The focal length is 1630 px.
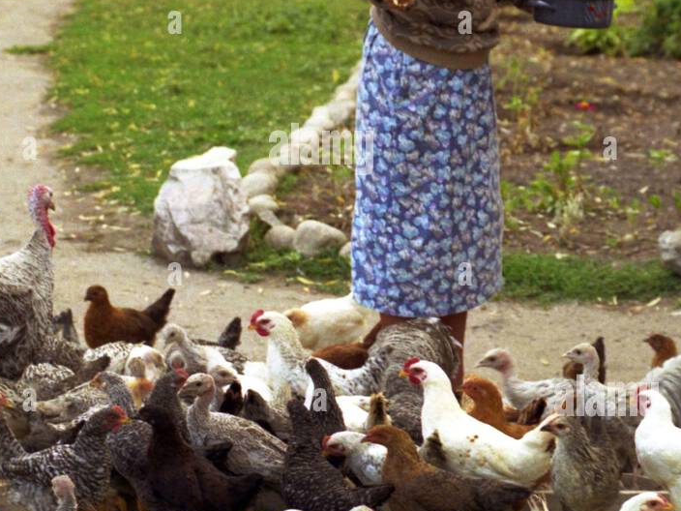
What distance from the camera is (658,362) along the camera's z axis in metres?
6.21

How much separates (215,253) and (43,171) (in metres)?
2.13

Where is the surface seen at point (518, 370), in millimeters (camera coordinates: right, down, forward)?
(749, 480, 6880)

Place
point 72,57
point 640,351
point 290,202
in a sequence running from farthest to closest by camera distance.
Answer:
point 72,57 > point 290,202 > point 640,351

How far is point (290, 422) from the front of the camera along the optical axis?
526 cm

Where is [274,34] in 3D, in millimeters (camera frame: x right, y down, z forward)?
(-560, -1866, 13716)

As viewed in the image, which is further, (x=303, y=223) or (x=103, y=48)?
(x=103, y=48)

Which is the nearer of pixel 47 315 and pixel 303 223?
pixel 47 315

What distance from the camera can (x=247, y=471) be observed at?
17.2 ft

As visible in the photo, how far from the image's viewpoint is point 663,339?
6187 mm

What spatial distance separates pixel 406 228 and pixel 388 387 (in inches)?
22.2

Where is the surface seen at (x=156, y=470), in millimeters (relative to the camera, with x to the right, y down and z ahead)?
(-565, 659, 5022)

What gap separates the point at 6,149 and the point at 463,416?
579 centimetres

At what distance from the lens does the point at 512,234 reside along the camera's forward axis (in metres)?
8.51

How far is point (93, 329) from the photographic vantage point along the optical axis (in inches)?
266

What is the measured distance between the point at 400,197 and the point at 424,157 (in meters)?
0.17

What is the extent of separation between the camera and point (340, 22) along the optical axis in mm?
14084

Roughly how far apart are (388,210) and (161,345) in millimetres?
1390

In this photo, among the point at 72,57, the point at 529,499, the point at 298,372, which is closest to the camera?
the point at 529,499

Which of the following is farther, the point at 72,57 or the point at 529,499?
the point at 72,57

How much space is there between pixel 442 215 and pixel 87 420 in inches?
59.2

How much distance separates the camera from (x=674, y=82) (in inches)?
470

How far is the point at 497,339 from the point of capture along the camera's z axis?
7258mm
